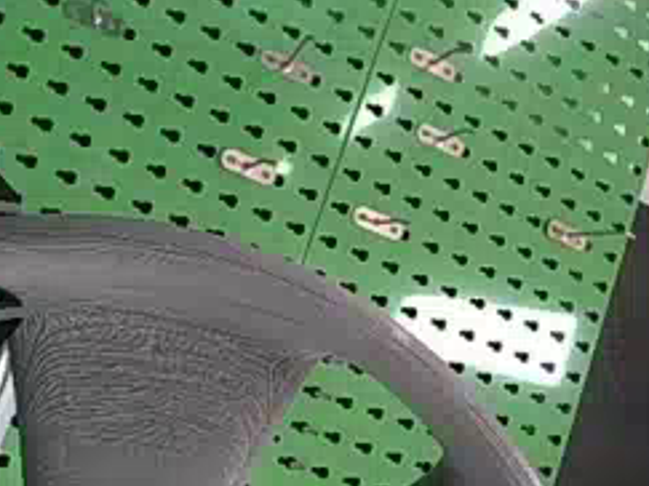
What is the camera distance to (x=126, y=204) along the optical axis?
2.281 ft

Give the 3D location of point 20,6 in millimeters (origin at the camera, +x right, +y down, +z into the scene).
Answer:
(-369, -288, 661)

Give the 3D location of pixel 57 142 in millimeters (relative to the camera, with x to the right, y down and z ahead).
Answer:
(-326, -123, 669)

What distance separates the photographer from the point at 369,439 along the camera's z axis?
79.9 centimetres

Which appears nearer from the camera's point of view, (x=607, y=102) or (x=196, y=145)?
(x=196, y=145)

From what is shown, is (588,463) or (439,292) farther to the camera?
(588,463)

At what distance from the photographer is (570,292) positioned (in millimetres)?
925

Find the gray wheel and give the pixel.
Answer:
[220,273]

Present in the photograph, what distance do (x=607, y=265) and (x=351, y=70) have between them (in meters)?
0.503

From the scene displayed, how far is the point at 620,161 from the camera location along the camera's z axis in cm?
97.3

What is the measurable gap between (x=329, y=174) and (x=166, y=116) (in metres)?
0.231

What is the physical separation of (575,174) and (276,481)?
2.114 feet

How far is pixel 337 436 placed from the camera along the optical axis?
2.600 feet

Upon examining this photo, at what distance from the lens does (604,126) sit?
0.965m

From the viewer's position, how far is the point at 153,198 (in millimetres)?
707

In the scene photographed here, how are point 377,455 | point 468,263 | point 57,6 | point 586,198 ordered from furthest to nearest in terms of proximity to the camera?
point 586,198 → point 468,263 → point 377,455 → point 57,6

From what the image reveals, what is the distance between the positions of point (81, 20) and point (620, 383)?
99.7 centimetres

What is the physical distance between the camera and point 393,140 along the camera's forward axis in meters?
0.834
